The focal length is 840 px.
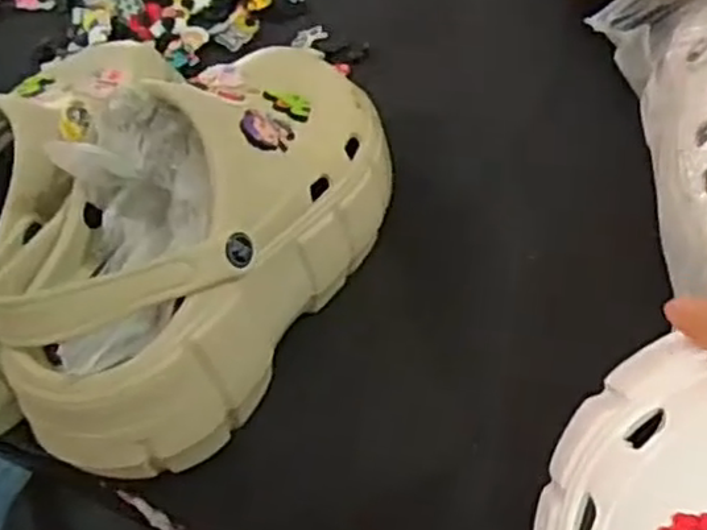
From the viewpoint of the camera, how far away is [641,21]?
1.714 ft

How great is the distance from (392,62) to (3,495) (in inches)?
22.10

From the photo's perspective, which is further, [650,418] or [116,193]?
[116,193]

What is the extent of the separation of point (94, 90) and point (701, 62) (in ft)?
1.076

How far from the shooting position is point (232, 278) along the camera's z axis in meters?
0.383

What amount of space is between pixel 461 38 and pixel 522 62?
2.83 inches

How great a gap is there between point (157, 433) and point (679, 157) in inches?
11.45

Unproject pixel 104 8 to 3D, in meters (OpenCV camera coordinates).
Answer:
(-0.202, -0.209, 0.713)

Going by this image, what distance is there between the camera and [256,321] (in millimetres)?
394

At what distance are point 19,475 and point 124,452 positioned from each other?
0.549m

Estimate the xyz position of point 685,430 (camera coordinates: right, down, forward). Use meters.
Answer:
(0.100, 0.050, 0.246)

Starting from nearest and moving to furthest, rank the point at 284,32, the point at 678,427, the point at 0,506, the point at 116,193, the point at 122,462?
the point at 678,427 < the point at 122,462 < the point at 116,193 < the point at 284,32 < the point at 0,506

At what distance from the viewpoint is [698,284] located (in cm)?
38.8

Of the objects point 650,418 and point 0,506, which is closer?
point 650,418

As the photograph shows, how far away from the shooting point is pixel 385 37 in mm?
662

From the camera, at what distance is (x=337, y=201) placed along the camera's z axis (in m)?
0.444

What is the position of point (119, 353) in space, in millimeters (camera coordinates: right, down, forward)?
(-98, 38, 361)

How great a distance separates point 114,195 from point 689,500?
295 millimetres

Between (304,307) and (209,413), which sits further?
(304,307)

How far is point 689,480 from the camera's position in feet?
0.787

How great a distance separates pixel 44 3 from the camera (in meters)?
0.756

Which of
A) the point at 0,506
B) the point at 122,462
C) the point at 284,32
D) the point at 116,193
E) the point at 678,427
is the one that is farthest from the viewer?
the point at 0,506

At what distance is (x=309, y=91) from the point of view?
1.551 ft
